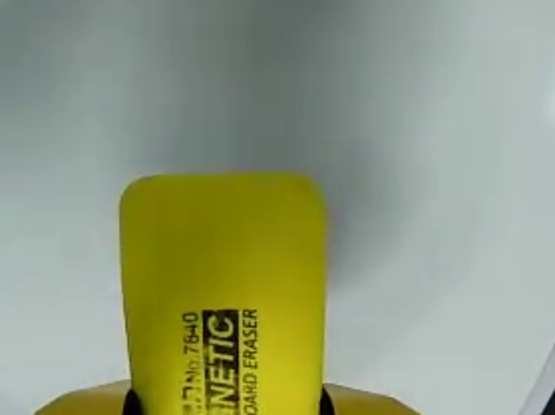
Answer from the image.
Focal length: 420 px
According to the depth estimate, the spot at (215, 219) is 9.1 centimetres from the camera.
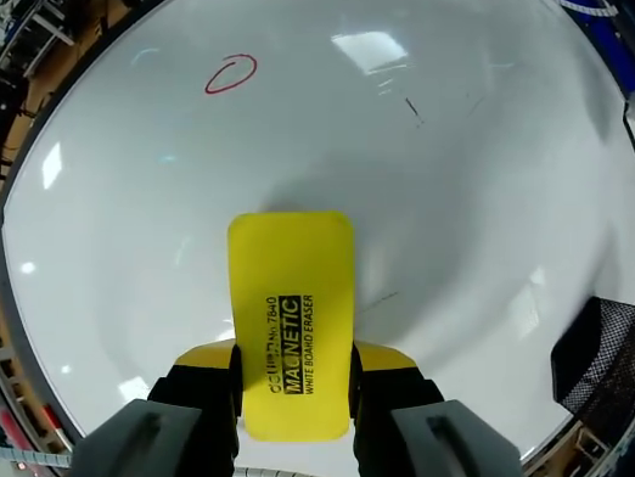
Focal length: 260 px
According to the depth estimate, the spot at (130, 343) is 12.9 centimetres from the camera.
